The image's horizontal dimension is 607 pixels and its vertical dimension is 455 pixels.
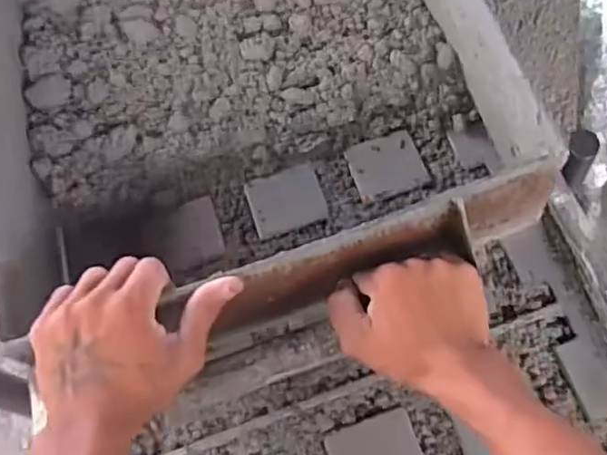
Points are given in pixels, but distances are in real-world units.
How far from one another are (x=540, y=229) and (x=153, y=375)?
1.228 ft

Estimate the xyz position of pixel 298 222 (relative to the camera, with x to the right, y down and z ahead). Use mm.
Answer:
(-5, -6, 671)

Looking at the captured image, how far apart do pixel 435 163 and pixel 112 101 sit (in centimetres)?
34.1

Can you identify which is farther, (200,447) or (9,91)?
(9,91)

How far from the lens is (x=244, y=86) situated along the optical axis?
70.1cm

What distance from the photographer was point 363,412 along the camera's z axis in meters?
0.599

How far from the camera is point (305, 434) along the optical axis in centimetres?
59.2

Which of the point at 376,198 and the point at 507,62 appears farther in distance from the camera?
the point at 376,198

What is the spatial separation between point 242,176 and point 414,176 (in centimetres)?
17.4

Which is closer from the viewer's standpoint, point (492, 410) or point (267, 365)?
point (492, 410)

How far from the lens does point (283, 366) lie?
1.727ft

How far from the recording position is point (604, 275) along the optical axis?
580mm

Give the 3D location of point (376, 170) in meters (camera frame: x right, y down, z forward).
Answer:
(0.075, -0.058, 0.680)

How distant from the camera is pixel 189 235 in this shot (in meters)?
0.683

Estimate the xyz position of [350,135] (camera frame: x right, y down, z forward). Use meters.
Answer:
(0.049, -0.097, 0.698)

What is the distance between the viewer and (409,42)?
0.705 m

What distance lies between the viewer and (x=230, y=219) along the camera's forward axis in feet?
2.237

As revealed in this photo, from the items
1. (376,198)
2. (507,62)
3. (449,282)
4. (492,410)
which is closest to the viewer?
(492,410)

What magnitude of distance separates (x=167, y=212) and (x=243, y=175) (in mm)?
83

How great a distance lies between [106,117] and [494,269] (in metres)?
0.413

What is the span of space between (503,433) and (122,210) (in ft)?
1.392

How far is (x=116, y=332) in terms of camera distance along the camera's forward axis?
1.510 ft

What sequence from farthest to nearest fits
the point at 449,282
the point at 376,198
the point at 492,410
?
1. the point at 376,198
2. the point at 449,282
3. the point at 492,410
